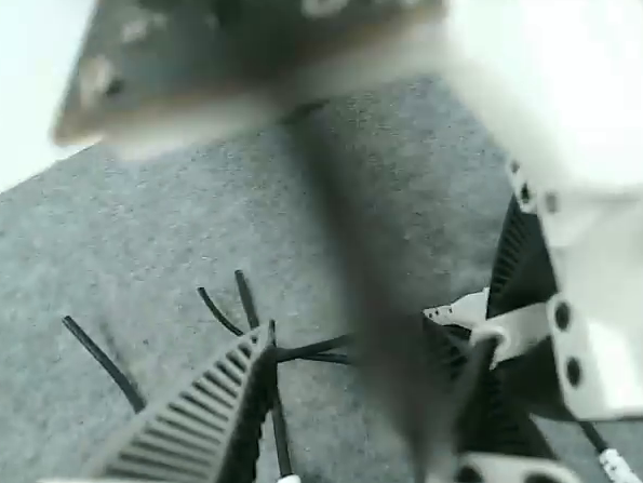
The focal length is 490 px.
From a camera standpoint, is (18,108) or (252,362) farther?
(18,108)

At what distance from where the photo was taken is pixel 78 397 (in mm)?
286

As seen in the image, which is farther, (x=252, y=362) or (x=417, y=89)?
(x=417, y=89)

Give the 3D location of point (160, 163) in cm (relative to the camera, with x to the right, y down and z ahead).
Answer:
(-13.4, -6.5, 41.0)

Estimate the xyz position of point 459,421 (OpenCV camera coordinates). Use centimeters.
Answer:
(2.6, 3.3, 8.9)

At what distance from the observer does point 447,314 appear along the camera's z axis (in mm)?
261

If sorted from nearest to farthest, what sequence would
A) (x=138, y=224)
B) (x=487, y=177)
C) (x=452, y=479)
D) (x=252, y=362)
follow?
(x=452, y=479) → (x=252, y=362) → (x=487, y=177) → (x=138, y=224)

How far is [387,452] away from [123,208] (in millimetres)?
271

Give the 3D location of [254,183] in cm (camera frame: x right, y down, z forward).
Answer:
(-5.1, -4.4, 37.1)

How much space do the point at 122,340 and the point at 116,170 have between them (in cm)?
17.3

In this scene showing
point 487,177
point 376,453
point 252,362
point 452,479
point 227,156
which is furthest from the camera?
point 227,156

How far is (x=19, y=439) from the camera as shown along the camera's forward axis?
27.7 centimetres

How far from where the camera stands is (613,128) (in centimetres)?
6.3

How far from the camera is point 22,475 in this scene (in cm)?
26.3

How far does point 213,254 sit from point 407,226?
0.13 meters

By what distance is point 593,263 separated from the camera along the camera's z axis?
0.08 m

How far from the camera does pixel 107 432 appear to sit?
10.58 inches

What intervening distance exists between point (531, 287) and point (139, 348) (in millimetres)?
240

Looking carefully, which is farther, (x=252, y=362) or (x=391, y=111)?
(x=391, y=111)

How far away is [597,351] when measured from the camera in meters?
0.08

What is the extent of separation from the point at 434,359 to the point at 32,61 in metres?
0.41

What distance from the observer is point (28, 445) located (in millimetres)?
274

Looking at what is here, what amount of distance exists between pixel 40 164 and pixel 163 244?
0.567 ft
